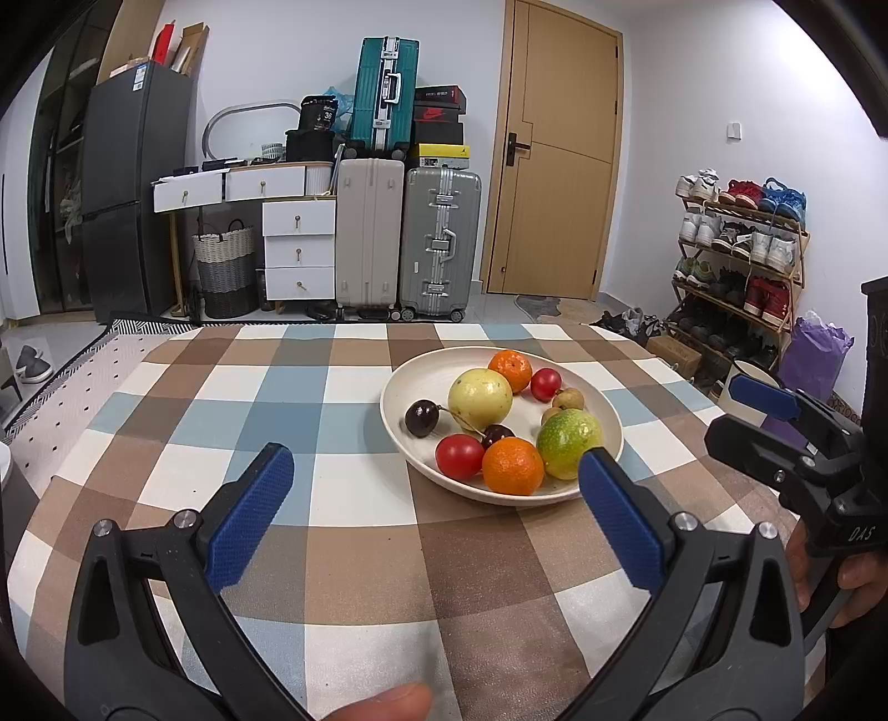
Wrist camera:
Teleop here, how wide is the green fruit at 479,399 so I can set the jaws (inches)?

2.1 inches

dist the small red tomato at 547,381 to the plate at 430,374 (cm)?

12.3 centimetres

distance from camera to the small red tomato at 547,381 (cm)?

33.5 centimetres

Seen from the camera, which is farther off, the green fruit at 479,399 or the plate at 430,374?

the plate

